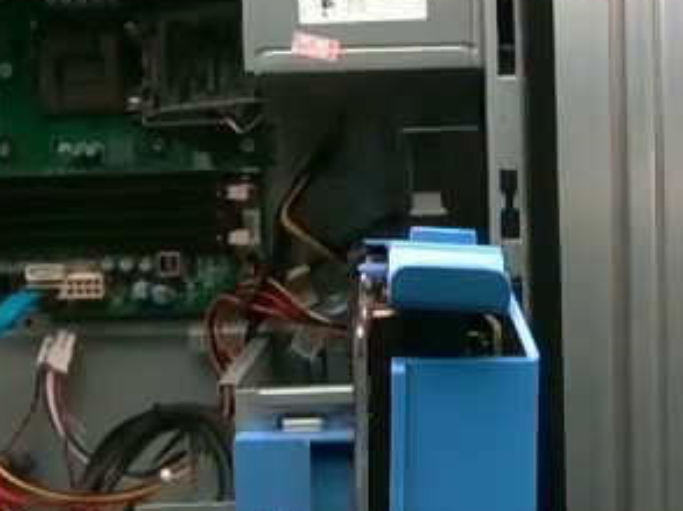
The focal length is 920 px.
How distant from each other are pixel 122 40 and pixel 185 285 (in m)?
0.12

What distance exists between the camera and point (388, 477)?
128 millimetres

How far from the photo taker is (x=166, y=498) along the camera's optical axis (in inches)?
16.36

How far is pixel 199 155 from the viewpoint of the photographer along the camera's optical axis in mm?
447

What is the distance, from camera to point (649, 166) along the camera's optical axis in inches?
18.21

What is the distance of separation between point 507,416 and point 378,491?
0.069 feet

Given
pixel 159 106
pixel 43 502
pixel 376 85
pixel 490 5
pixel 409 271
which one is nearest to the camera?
pixel 409 271

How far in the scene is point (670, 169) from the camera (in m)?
0.46

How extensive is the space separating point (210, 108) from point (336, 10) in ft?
0.47

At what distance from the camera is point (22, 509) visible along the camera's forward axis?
1.357 ft

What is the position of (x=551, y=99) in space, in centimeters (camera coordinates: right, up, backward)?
(6.8, 5.0, -29.2)

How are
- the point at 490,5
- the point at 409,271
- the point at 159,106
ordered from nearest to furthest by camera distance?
the point at 409,271 → the point at 490,5 → the point at 159,106

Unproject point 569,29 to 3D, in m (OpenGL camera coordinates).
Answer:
(0.116, 0.115, -0.460)

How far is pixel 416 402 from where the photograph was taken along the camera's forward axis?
0.12 meters

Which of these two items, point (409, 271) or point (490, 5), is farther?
point (490, 5)

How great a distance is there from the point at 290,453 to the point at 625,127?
0.26m

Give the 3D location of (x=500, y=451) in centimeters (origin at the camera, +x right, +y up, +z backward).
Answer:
(2.1, -2.6, -12.3)

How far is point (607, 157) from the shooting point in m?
0.46

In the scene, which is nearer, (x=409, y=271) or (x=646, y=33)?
(x=409, y=271)

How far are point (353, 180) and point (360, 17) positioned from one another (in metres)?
0.16

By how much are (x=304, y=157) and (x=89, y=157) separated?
0.10 m

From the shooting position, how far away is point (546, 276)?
0.970 ft

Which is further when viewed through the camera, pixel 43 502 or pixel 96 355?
pixel 96 355
